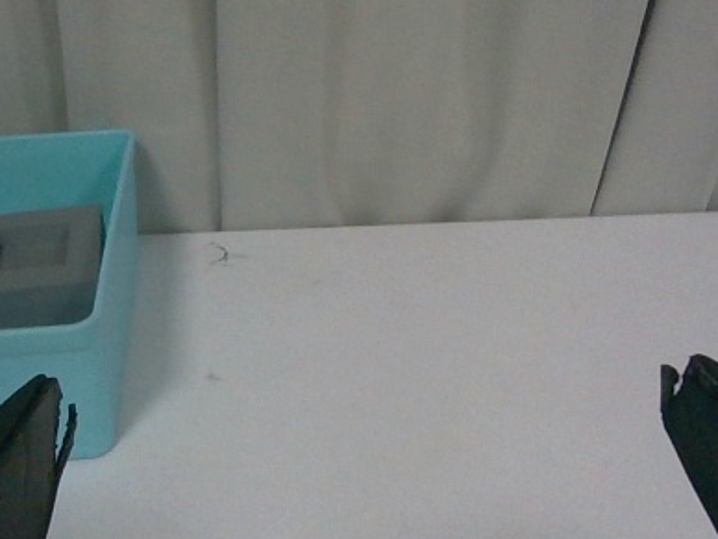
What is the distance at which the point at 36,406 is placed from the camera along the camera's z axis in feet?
0.291

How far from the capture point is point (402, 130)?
589mm

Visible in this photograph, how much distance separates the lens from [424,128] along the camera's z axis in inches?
23.30

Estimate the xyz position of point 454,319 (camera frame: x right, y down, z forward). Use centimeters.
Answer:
(6.7, 3.5, 54.1)

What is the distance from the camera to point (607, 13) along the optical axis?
0.537m

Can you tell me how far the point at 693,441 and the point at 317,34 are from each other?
458 mm

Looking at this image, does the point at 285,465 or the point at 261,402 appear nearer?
the point at 285,465

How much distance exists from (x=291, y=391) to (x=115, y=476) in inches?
4.69

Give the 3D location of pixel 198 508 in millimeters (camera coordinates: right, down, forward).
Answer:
(-86, 128, 397)

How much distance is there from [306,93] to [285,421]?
0.791 feet

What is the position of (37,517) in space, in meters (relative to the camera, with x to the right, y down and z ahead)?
(-0.040, 0.031, 0.089)

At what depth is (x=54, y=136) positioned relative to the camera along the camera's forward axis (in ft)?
1.711

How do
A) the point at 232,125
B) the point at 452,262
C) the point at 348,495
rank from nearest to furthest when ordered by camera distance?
1. the point at 348,495
2. the point at 232,125
3. the point at 452,262

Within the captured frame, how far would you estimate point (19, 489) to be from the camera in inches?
3.28

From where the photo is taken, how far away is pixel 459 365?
1.651ft

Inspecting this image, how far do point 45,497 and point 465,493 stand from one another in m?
0.355

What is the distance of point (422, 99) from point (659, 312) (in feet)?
0.767

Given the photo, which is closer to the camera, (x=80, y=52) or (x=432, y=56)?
(x=80, y=52)

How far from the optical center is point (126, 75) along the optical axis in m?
0.514

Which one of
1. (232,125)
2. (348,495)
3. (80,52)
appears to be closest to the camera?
(348,495)

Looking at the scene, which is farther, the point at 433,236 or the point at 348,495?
the point at 433,236

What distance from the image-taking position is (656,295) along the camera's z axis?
0.579 meters

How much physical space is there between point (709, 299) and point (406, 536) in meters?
0.320
